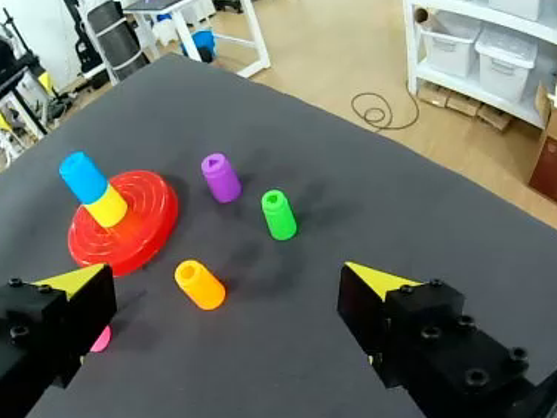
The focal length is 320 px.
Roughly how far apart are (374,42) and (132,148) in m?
1.967

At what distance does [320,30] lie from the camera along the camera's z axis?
2188 millimetres

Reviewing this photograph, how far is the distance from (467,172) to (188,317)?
1239 millimetres

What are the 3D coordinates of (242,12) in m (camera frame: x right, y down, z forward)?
(-0.344, -2.093, 2.873)

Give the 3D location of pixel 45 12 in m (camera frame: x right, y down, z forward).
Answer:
(-2.411, -1.982, 2.100)

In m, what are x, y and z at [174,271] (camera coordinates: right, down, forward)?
(-0.116, 0.075, 0.340)

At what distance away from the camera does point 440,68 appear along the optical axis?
128.6 cm

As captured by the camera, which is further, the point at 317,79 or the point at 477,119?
the point at 317,79

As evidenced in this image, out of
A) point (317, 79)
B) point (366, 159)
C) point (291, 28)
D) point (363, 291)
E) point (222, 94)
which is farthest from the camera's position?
point (291, 28)

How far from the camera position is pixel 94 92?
2590 millimetres

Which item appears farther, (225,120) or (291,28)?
(291,28)

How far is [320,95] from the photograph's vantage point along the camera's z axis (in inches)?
65.16

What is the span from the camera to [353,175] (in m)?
0.368

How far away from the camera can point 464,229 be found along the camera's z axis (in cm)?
28.6

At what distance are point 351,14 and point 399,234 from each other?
8.677 ft

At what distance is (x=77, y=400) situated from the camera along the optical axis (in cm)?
24.8

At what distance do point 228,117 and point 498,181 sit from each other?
1153mm

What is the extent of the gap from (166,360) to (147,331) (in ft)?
0.141

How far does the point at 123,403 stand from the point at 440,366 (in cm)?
31.3

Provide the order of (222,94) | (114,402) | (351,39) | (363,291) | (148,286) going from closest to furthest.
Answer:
(363,291) < (114,402) < (148,286) < (222,94) < (351,39)

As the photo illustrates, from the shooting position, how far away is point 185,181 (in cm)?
43.3

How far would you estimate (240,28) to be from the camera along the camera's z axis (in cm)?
252.2

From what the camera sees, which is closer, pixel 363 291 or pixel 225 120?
pixel 363 291
